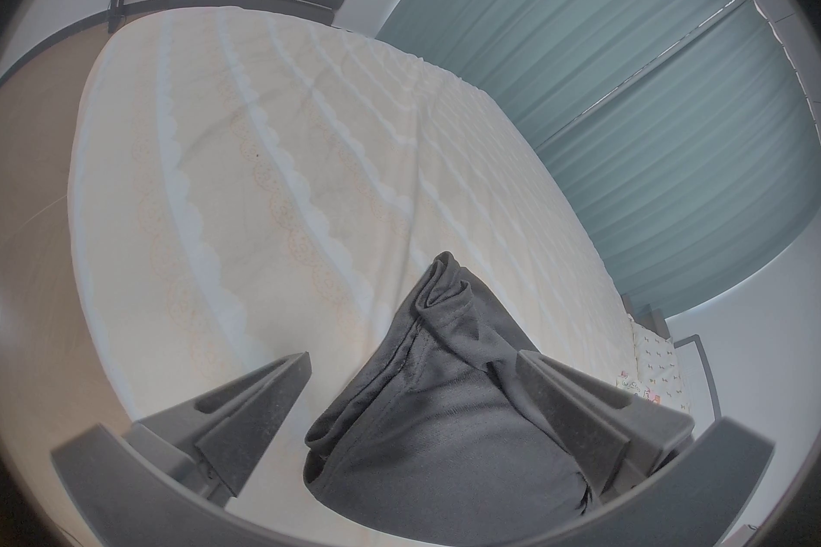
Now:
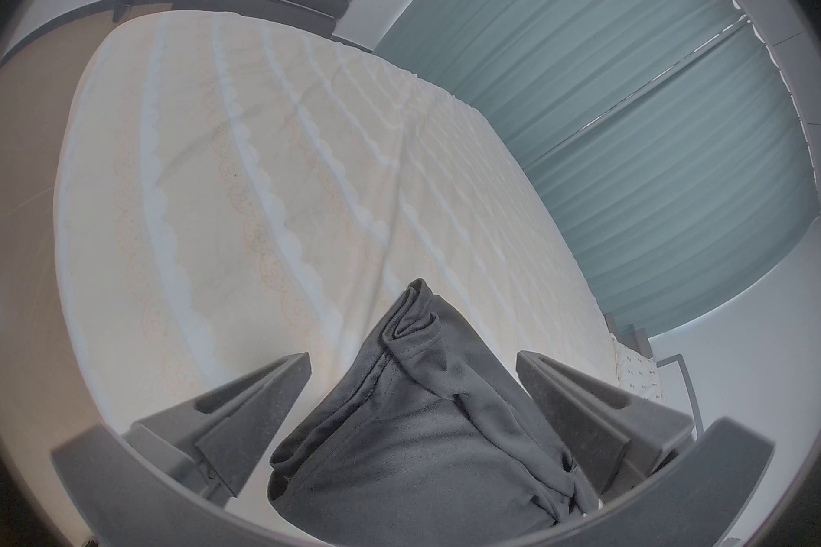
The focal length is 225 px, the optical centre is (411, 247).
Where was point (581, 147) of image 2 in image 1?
[591, 125]
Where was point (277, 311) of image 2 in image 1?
[308, 284]
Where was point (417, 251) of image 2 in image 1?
[440, 226]
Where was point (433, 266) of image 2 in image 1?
[456, 241]
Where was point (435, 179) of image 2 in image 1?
[451, 157]
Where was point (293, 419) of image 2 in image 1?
[329, 394]
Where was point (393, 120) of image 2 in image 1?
[405, 102]
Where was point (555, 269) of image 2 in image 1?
[571, 248]
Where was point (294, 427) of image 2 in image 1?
[331, 401]
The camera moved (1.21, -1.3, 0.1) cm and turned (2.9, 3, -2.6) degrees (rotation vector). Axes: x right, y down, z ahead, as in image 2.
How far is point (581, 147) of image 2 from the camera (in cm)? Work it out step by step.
Same point in image 1: (591, 125)
Lens distortion: too large to triangulate
Estimated depth ~ 112.7 cm
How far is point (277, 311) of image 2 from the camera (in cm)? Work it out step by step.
Same point in image 1: (308, 284)
Lens distortion: too large to triangulate
Estimated depth ~ 12.3 cm
